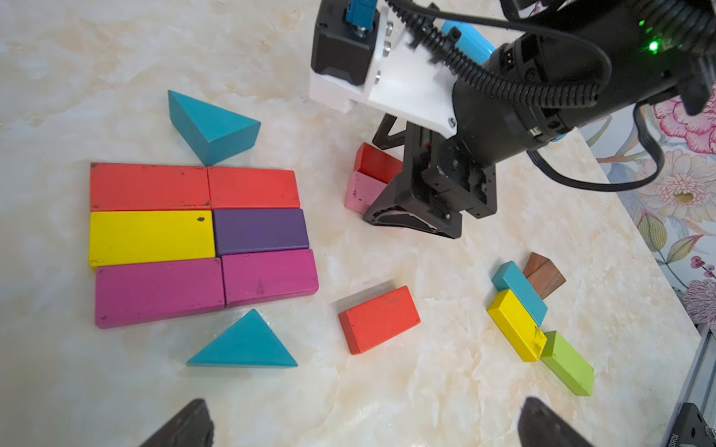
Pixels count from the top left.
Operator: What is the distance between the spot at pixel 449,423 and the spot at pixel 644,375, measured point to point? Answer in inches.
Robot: 12.8 in.
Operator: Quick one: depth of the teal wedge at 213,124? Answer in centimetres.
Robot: 21.4 cm.
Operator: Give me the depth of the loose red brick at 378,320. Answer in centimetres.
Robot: 22.9 cm.
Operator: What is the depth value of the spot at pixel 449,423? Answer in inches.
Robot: 9.4 in.
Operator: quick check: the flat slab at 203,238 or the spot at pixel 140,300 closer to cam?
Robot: The spot at pixel 140,300.
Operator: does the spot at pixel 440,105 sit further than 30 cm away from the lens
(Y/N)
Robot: N.
